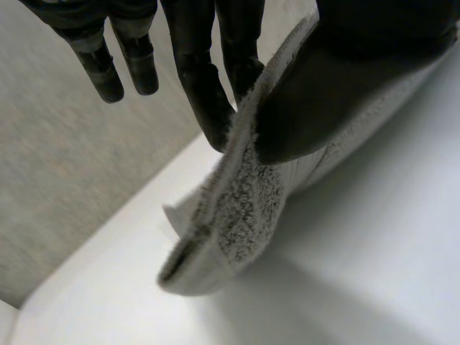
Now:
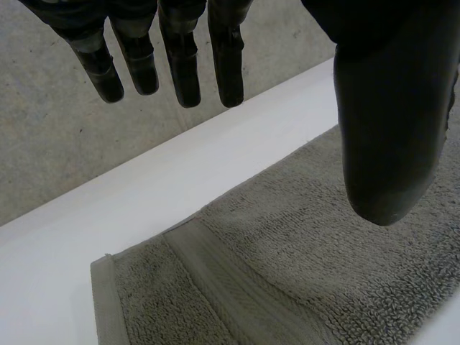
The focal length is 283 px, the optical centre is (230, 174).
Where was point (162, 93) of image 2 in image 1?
[174, 98]
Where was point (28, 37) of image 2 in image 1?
[52, 84]
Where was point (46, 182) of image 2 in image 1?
[99, 207]
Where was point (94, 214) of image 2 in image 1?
[150, 224]
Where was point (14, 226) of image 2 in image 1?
[85, 250]
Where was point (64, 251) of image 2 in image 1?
[136, 261]
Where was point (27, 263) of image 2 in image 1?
[109, 277]
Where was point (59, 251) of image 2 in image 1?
[132, 262]
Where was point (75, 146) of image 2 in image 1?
[114, 169]
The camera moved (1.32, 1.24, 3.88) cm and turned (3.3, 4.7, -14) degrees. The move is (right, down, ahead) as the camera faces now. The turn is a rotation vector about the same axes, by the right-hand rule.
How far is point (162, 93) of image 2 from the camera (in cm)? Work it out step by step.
In image 1: (174, 98)
Lens distortion: small
With the camera's turn undone = (174, 98) rotated by (-3.3, -4.7, 14) degrees = (169, 100)
Disparity in x = 169 − 162 = 7 px, too small to triangulate
Depth by eye ≈ 64.2 cm
